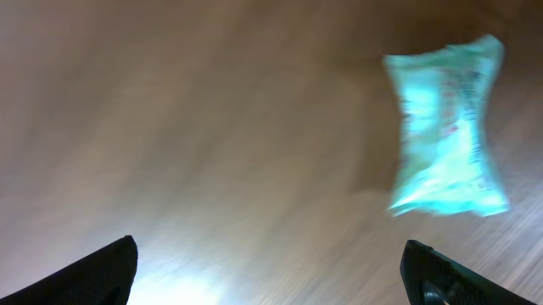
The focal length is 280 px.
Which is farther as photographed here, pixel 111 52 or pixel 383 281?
pixel 111 52

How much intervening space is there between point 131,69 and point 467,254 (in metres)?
0.326

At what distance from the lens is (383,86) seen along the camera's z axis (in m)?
0.223

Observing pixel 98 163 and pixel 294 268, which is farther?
pixel 98 163

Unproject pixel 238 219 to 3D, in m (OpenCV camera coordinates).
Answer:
(-0.026, 0.060, 0.241)

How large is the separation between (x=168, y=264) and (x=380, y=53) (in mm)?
260

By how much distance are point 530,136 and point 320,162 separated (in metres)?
0.160

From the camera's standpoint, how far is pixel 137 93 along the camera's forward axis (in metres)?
0.251

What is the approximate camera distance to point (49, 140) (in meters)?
0.263

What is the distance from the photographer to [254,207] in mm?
239

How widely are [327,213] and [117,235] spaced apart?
0.195 m

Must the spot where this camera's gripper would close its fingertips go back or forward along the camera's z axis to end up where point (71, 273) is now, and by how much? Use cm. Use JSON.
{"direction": "back", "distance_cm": 2.8}

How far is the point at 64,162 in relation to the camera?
0.262 meters

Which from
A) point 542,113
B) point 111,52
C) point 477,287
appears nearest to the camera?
point 477,287

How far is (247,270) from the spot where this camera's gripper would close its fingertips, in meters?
0.163

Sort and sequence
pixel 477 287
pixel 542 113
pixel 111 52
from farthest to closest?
pixel 111 52
pixel 542 113
pixel 477 287

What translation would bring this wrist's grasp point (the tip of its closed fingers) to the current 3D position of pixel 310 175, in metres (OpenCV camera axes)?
(0.035, -0.014, 0.138)

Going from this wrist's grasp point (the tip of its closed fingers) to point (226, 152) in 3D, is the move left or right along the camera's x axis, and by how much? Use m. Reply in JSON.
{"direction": "left", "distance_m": 0.037}

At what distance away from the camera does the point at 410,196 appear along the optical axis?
0.185m

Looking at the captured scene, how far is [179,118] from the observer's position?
0.808 feet

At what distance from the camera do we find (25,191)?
0.879ft

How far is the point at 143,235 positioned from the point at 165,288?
0.053 metres

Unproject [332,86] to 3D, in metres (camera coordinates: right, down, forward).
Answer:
(0.052, -0.054, 0.228)

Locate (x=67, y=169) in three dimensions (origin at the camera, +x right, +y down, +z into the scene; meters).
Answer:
(-0.193, 0.017, 0.262)

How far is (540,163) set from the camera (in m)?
0.209

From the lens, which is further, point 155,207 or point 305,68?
point 155,207

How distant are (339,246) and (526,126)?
17.1 cm
